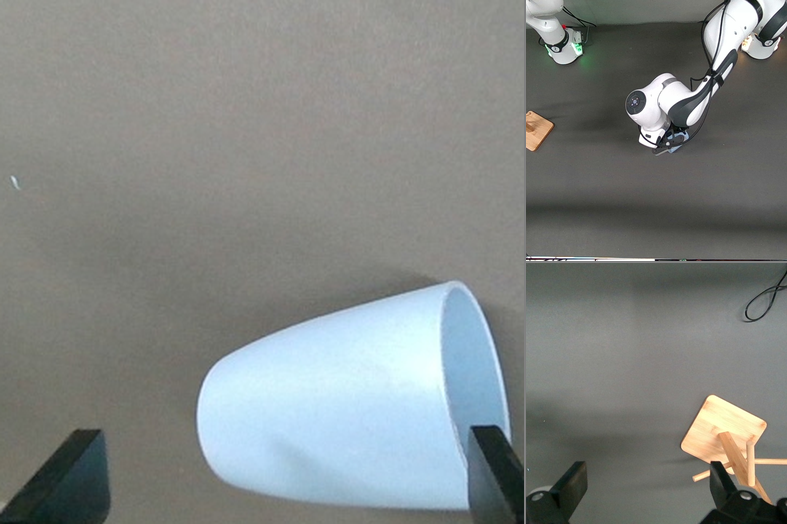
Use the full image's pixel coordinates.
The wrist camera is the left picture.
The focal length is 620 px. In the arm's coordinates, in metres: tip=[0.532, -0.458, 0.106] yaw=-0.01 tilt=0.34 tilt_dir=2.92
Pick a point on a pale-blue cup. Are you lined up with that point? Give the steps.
Pale-blue cup: pixel (349, 403)
Going straight down, the gripper lands at: (333, 425)
Gap right in the image ≈ 0.005 m
Gap up in the image ≈ 0.007 m
Image right, in the arm's axes = (cos(yaw), sin(yaw)) = (cos(-0.01), sin(-0.01)) = (1.000, -0.010)
Image up, in the arm's axes = (-sin(yaw), cos(yaw)) = (0.010, 1.000)
Move = gap right × image right + gap up × image up = 0.005 × (1.000, -0.010) + 0.007 × (0.010, 1.000) = (0.005, 0.007) m
Goal = tip + move = (0.532, -0.458) + (0.005, 0.007) = (0.537, -0.451) m
Distance to move = √(0.005² + 0.007²) = 0.009 m
Lined up (within 0.02 m)? 0.009 < 0.02, so yes
